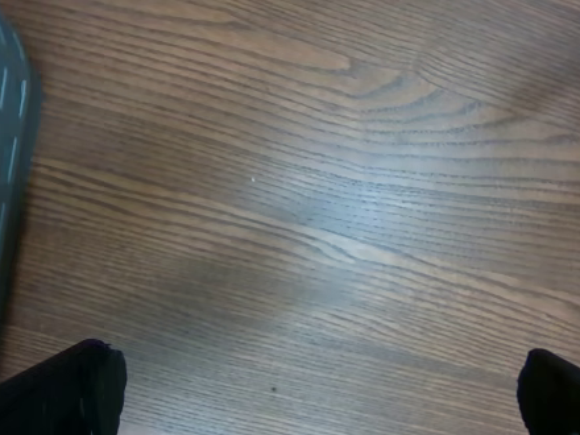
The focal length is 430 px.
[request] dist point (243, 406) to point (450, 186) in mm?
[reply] 216 mm
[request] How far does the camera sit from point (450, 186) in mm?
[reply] 307 mm
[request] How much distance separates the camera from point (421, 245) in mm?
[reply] 307 mm
